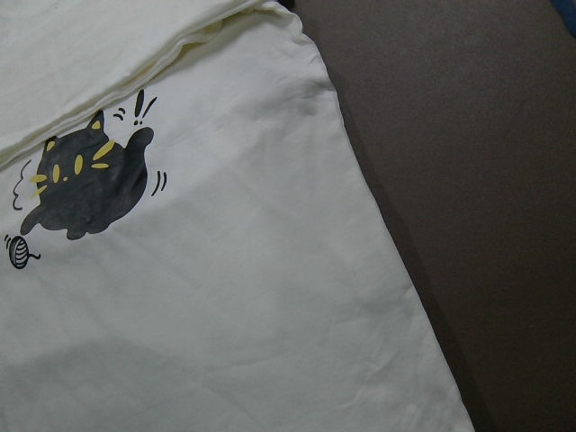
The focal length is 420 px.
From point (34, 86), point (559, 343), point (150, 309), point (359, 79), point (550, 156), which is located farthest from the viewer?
point (34, 86)

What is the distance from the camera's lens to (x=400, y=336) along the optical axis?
0.240 metres

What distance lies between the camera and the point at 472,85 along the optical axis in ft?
0.842

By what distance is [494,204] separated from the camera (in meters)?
0.237

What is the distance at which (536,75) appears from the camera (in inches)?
9.56

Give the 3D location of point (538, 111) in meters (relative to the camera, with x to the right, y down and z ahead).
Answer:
(0.143, -0.059, 0.238)

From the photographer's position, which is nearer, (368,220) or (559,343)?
(559,343)

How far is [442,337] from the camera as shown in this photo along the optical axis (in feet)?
0.768

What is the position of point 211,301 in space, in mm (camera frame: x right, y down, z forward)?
(-56, 62, 297)

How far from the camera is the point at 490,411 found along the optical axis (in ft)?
0.711

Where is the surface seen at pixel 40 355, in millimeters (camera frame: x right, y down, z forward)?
(-210, 119, 351)

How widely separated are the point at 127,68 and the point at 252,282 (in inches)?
9.08

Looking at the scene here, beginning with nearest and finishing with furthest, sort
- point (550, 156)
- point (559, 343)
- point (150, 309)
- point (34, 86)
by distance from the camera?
point (559, 343) → point (550, 156) → point (150, 309) → point (34, 86)

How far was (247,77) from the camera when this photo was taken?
1.071 feet

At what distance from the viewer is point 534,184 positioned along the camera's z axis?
0.758ft

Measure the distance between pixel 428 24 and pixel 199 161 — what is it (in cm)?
19.1

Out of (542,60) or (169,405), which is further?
(169,405)

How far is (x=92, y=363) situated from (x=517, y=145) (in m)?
0.339

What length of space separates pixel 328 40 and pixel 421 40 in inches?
2.65

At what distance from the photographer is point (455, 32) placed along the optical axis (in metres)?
0.268

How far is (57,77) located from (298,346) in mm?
368

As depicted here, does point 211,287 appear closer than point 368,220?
No

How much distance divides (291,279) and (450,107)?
0.489 feet
